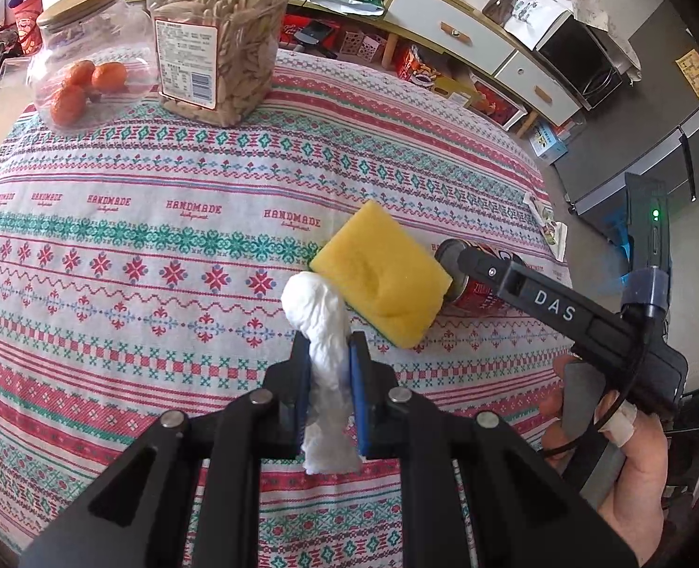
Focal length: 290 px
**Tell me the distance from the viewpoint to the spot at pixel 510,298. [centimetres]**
Approx. 12.8 cm.

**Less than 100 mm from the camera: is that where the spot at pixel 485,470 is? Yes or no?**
Yes.

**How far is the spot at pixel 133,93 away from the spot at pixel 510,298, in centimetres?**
Approx. 34.1 cm.

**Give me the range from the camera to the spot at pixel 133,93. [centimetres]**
Approx. 17.0 cm.

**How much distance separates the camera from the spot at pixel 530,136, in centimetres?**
Approx. 115.6 cm.

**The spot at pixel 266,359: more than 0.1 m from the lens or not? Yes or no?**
Yes.

